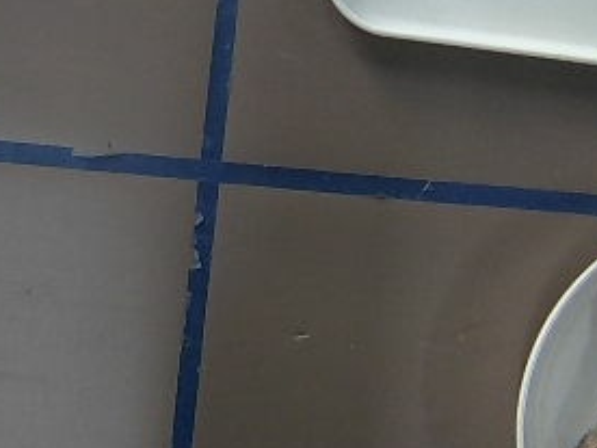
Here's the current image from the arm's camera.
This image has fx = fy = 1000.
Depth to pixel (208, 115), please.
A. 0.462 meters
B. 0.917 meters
A
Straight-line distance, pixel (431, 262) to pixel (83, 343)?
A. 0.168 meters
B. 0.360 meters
A
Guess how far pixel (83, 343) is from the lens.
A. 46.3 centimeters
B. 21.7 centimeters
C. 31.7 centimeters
A
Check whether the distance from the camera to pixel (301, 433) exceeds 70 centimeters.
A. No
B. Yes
A
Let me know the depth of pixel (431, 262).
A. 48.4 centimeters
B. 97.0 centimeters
A
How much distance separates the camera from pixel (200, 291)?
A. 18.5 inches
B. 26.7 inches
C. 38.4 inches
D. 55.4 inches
A
